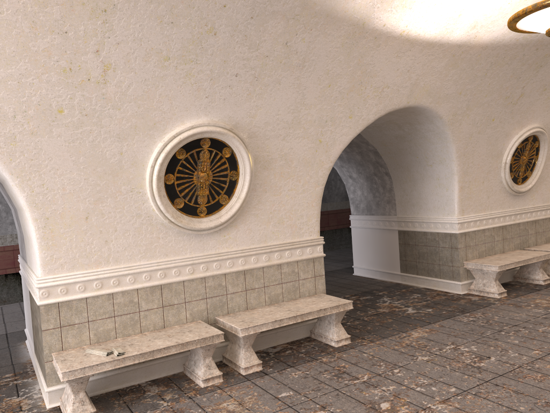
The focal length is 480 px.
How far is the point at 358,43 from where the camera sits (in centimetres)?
514

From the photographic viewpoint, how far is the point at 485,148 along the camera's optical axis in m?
7.60

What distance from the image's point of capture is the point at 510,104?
733cm

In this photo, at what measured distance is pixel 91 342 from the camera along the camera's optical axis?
4674 mm

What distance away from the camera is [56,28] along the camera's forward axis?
3705 millimetres

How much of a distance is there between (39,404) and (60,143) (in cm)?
250

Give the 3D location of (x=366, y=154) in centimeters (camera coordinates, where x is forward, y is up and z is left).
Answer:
(870, 96, -167)

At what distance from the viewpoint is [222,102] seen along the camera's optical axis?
487cm

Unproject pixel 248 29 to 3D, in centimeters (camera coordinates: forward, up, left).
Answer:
(443, 164, 24)

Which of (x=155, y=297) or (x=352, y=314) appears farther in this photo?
(x=352, y=314)

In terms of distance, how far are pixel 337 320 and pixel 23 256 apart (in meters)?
4.00

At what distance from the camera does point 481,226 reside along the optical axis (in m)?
7.87

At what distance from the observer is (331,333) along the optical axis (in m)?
5.67

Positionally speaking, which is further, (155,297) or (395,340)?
(395,340)

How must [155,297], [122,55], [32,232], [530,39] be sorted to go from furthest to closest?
[530,39], [155,297], [32,232], [122,55]

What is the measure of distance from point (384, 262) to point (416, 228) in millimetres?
1057

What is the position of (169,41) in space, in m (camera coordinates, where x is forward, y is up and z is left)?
(4.19, 1.45, 0.93)

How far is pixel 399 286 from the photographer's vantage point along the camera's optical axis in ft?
27.7

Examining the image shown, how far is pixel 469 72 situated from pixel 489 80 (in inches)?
20.8

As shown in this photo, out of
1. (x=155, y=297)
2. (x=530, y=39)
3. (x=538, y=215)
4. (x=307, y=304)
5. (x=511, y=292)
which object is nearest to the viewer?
(x=155, y=297)

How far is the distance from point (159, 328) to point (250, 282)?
116 centimetres

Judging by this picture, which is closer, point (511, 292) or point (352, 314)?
point (352, 314)

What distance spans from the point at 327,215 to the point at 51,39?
13.3m
